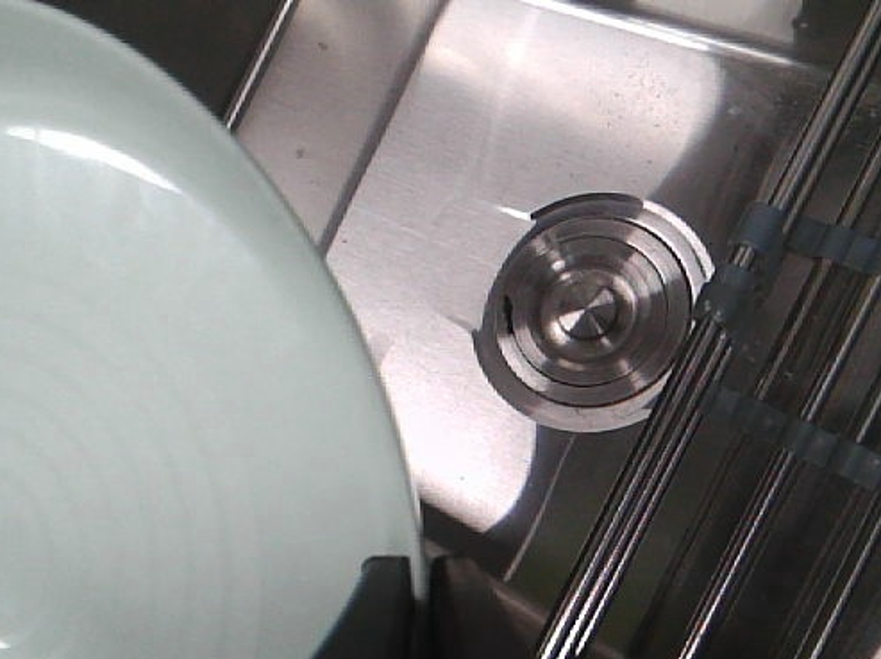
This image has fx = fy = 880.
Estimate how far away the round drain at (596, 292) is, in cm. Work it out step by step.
Actual size ≈ 13.9 cm
Endpoints: (536, 419), (641, 200)
Apparent size = √((641 - 536)² + (419 - 200)²) = 243 px
Distance from the camera = focal length · actual size / apparent size = 880 · 13.9 / 243 = 50.3 cm
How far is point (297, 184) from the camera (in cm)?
57.1
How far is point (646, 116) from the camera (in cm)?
51.1
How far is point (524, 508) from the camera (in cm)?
49.1
